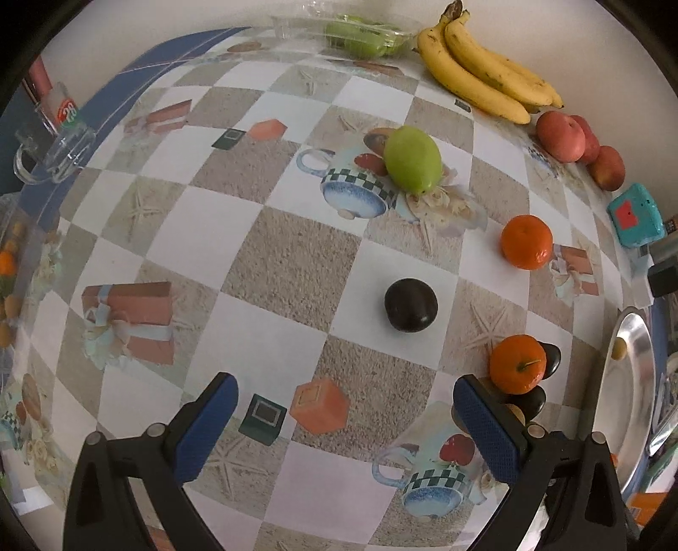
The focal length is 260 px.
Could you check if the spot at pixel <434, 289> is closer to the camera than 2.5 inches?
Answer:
No.
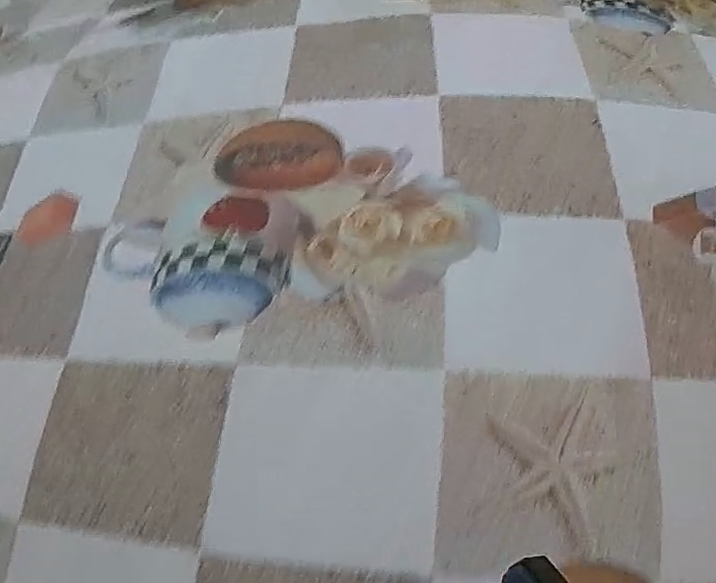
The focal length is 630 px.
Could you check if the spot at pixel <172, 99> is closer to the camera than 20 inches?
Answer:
Yes.
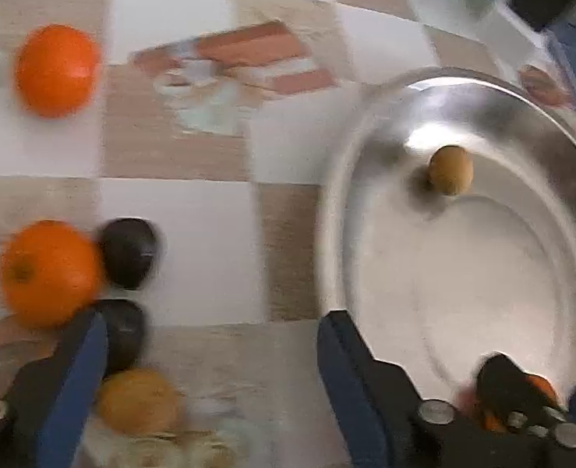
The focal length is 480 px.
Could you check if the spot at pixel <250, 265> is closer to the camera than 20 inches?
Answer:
Yes.
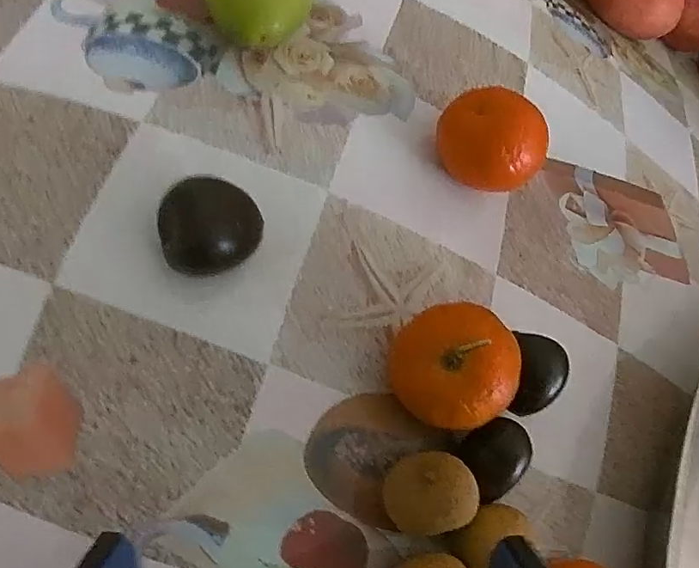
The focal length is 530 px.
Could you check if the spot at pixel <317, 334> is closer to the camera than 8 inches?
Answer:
Yes.
